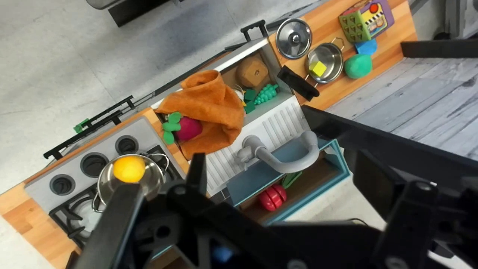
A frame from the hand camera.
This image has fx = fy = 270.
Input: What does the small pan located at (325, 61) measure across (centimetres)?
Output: about 9.4 centimetres
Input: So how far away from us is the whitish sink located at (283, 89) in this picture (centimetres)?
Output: about 74.0 centimetres
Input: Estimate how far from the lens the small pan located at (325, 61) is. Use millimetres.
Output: about 683 millimetres
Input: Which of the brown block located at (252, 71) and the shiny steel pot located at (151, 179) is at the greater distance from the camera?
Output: the brown block
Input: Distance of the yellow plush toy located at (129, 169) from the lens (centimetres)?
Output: about 54.3 centimetres
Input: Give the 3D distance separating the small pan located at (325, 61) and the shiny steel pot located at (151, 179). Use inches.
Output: about 19.5 inches
